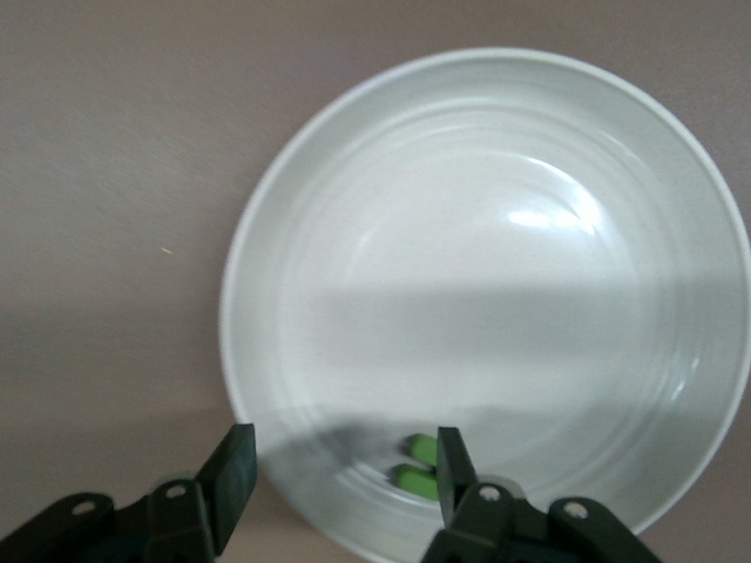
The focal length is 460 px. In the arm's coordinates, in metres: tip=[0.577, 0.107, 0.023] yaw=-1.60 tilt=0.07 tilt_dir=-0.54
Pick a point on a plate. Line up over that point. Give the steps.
Plate: pixel (494, 246)
Going straight down, the gripper lands at: (349, 426)
Offset right in the picture ≈ 0.060 m
Offset up in the picture ≈ 0.073 m
Picture right, in the arm's axes = (cos(yaw), sin(yaw)) = (cos(-1.60), sin(-1.60)) = (-0.029, -1.000)
Picture up, in the arm's axes = (-sin(yaw), cos(yaw)) = (1.000, -0.029)
Move = offset right · picture right + offset up · picture up = 0.060 · (-0.029, -1.000) + 0.073 · (1.000, -0.029) = (0.071, -0.062) m
Target = tip + move = (0.577, 0.107) + (0.071, -0.062) = (0.648, 0.045) m
Distance to move = √(0.071² + (-0.062)²) = 0.094 m
Lined up already (within 0.02 m)? 0.094 ≥ 0.02, so no
